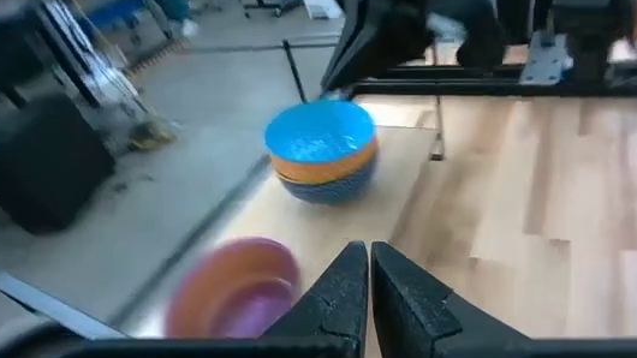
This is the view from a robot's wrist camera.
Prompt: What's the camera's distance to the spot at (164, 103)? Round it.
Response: 336 centimeters

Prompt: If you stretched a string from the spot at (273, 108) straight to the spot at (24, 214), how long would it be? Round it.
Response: 160 centimeters

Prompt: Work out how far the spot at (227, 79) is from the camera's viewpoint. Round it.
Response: 342 centimeters

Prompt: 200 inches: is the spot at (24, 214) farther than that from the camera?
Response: no

